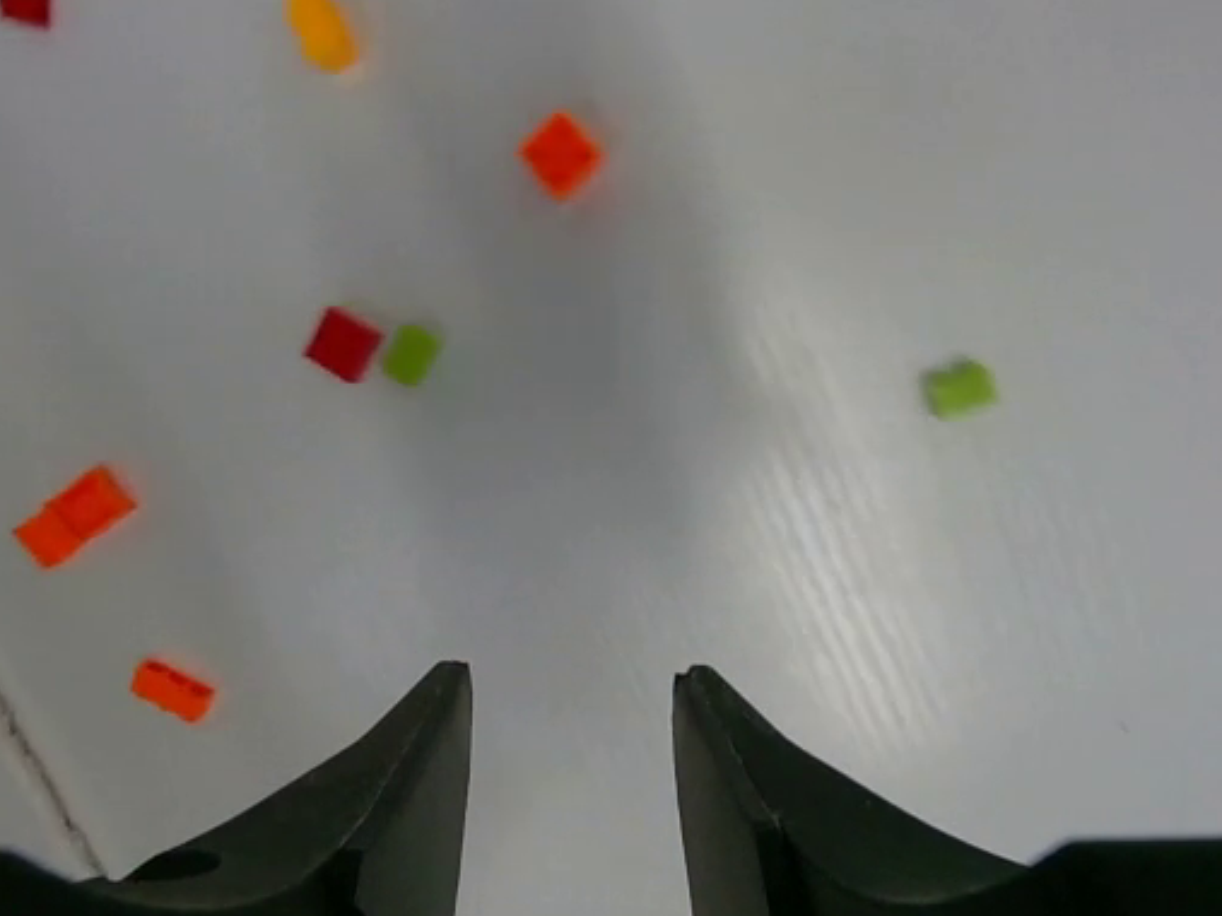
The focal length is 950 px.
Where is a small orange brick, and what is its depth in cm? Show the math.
Position in the image: (562, 157)
Edges: (536, 130), (588, 181)
Size in the image = sqrt((588 - 536)**2 + (181 - 130)**2) = 73 px
Actual size ~ 1.8 cm
Distance = focal length * actual size / size in the image = 950 * 1.8 / 73 = 23.4 cm
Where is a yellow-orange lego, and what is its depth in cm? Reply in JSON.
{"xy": [316, 18], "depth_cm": 24.3}
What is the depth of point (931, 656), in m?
0.28
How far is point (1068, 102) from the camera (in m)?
0.24
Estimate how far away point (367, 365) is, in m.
0.27
